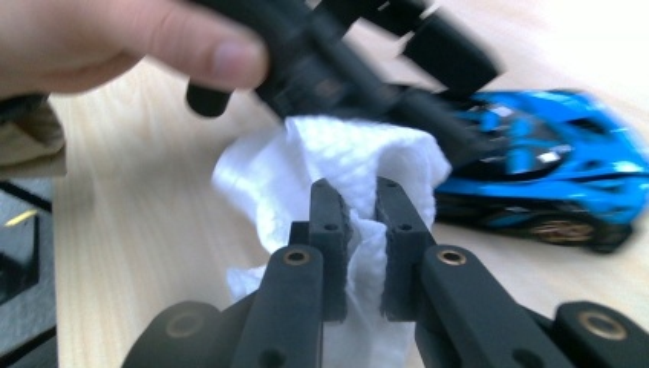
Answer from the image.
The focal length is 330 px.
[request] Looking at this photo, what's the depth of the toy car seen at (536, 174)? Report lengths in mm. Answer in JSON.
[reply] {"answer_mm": 128}
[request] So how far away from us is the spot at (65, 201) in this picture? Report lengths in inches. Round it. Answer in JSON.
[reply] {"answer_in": 9}
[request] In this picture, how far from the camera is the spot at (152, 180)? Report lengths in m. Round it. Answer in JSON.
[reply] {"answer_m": 0.21}
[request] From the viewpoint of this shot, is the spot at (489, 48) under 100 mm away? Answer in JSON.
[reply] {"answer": false}
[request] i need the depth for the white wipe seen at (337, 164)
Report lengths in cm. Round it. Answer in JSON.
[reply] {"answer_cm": 8}
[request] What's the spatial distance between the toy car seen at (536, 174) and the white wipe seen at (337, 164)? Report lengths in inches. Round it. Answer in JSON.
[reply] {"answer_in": 4}
